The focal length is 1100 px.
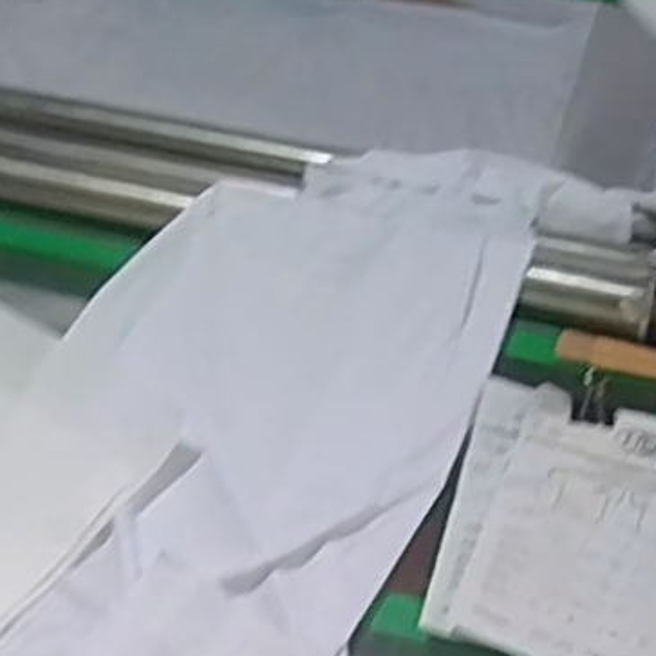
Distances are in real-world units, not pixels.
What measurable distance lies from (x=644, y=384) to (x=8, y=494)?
18.32 inches

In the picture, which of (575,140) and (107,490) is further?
(575,140)

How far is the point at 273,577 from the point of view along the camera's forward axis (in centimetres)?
71.1

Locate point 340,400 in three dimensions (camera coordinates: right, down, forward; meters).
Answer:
(0.009, 0.052, 0.802)

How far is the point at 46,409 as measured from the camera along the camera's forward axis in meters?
0.819

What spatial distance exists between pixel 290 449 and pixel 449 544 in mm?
131

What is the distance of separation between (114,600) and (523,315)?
0.371 metres

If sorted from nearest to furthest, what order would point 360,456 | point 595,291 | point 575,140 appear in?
point 360,456, point 595,291, point 575,140

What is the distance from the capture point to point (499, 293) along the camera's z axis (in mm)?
871

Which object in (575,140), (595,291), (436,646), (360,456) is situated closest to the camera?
(436,646)

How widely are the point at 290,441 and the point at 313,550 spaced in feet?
0.288

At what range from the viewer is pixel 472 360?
812mm

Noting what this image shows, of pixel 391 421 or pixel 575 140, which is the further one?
pixel 575 140

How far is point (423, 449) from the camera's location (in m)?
0.773

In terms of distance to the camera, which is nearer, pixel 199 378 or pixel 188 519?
pixel 188 519

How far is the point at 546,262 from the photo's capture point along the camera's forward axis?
0.904m

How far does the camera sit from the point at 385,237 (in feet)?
3.054

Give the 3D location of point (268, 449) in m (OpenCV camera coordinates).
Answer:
(-0.041, 0.085, 0.779)

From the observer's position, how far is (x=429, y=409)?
789 millimetres

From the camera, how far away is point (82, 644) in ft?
2.231

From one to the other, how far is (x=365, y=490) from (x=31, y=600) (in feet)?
0.745

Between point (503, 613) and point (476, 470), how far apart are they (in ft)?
0.378

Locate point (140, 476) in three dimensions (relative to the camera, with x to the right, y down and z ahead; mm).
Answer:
(-129, 102, 773)
